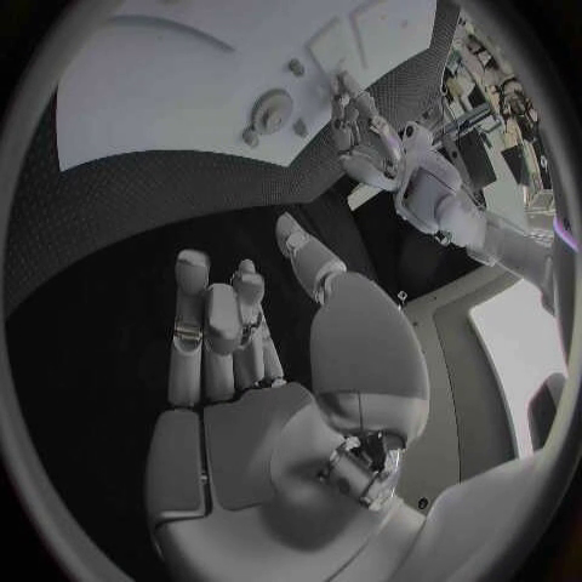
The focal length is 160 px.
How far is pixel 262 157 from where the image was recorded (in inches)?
10.28

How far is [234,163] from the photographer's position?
0.771 ft

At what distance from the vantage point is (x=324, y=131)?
0.936 ft

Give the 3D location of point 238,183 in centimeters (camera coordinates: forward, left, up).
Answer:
(29.5, 9.7, 17.3)

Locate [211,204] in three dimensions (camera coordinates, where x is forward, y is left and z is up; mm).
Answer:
(293, 152, 140)

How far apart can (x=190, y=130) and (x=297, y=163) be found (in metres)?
0.28

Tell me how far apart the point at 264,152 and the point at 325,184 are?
0.46m

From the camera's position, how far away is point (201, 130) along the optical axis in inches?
5.58

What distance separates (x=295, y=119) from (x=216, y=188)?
169mm

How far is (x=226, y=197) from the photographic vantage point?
12.13 inches

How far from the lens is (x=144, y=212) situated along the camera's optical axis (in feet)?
0.58

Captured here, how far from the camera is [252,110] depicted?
0.16 meters

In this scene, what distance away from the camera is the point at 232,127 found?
167 millimetres

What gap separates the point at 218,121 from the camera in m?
0.15

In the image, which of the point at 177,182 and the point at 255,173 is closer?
the point at 177,182

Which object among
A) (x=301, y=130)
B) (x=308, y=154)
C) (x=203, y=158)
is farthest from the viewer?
(x=308, y=154)

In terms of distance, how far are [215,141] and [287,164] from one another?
0.687 feet

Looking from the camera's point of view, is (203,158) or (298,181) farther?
(298,181)

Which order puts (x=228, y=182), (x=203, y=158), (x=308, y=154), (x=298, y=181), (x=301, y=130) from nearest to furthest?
1. (x=203, y=158)
2. (x=301, y=130)
3. (x=228, y=182)
4. (x=308, y=154)
5. (x=298, y=181)

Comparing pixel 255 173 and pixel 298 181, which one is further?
pixel 298 181

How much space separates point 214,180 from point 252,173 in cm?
8.8

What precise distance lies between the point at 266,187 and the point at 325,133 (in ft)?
0.58

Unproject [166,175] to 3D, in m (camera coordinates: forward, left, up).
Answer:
(0.161, 0.159, 0.123)
